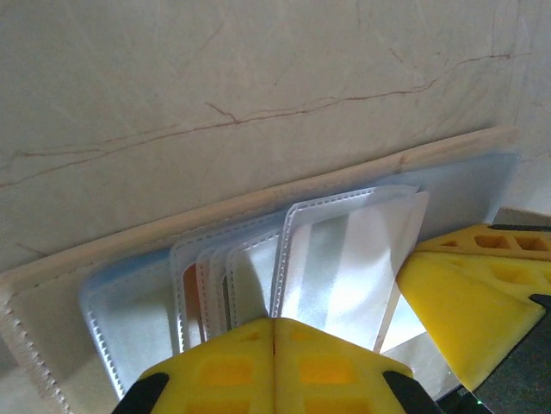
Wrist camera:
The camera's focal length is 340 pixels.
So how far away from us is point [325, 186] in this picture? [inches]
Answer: approximately 3.6 inches
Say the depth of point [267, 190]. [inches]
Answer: approximately 3.2 inches
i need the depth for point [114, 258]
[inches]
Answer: approximately 2.8 inches
